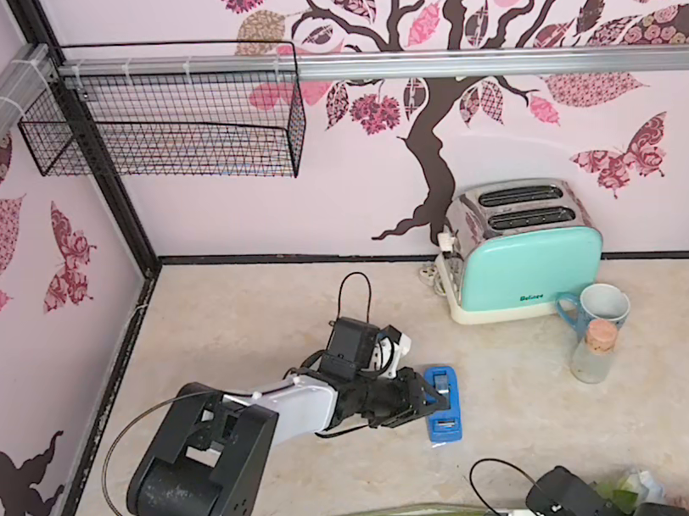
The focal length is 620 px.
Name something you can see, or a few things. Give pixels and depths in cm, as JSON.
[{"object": "mint green toaster", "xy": [509, 247], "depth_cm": 100.4}, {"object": "blue floral mug", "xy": [607, 301], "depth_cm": 105.8}, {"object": "black wire basket", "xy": [144, 113], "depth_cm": 96.3}]
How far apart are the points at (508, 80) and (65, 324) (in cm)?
82.4
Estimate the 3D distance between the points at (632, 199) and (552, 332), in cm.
30.9
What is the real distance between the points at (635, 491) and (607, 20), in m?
0.69
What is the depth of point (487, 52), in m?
0.95
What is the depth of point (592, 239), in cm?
103.9
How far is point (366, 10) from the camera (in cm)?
90.1
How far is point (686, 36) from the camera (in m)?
0.95
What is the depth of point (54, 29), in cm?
90.2
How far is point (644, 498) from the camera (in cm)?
82.7
